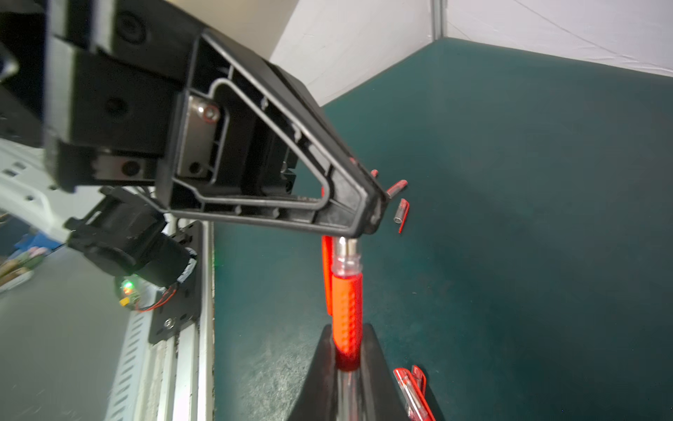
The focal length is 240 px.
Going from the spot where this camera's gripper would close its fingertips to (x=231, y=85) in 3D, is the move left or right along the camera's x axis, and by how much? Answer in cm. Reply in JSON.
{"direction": "left", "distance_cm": 4.3}

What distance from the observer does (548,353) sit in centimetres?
20.0

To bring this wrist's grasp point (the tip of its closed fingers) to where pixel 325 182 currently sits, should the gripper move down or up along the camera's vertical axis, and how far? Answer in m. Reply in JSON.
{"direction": "up", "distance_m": 0.058}

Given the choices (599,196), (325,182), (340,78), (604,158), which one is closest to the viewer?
(325,182)

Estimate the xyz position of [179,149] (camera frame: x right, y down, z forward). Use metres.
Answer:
(-0.066, -0.021, 0.094)

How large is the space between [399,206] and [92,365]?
0.472m

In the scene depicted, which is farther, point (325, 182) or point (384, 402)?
point (325, 182)

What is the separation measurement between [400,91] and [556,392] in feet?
1.749

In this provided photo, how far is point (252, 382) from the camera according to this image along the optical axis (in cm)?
25.2

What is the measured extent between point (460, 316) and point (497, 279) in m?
0.055

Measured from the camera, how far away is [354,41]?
24.00 inches

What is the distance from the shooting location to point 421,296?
0.847 feet

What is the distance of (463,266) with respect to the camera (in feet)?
0.868

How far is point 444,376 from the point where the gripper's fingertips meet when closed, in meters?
0.172

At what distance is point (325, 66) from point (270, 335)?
59.2cm

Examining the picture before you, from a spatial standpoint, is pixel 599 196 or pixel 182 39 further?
pixel 599 196

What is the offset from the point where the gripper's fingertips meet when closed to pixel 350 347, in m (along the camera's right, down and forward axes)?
(0.002, -0.007, -0.018)

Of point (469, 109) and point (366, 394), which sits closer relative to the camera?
point (366, 394)

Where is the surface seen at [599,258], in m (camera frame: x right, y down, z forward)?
(0.253, 0.049, 0.232)

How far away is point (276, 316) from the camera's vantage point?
290 mm

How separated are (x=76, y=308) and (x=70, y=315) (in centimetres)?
1.0

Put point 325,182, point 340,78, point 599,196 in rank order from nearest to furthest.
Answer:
point 325,182, point 599,196, point 340,78

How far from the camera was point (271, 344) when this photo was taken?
271 millimetres

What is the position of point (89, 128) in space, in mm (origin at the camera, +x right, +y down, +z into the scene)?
(-86, -24, 80)

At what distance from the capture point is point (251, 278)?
33.8 cm

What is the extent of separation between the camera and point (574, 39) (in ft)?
1.350
